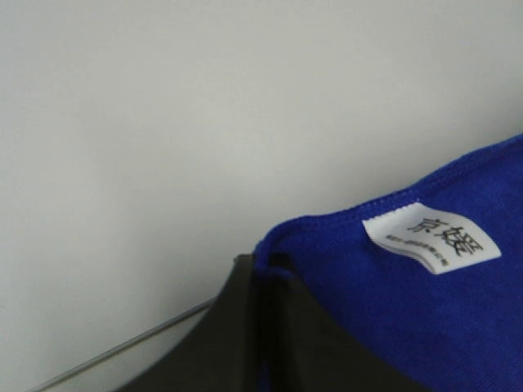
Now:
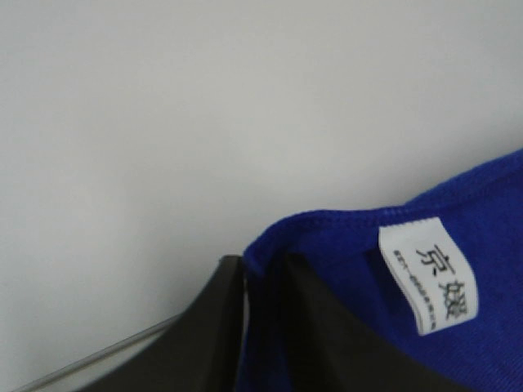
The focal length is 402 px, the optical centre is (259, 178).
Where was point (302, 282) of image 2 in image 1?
on the gripper
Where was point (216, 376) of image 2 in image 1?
on the gripper
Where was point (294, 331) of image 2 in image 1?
on the gripper
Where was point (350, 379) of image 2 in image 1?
on the gripper
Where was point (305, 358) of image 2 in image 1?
on the gripper
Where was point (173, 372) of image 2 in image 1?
on the gripper
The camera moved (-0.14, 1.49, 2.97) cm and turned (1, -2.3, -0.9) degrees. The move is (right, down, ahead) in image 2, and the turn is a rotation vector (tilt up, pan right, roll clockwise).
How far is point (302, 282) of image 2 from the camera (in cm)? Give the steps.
In image 1: it moves with the camera, so can't triangulate
Depth by eye ≈ 9.7 cm
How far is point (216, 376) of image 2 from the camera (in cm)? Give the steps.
In image 1: it moves with the camera, so can't triangulate
Depth by eye ≈ 6.3 cm
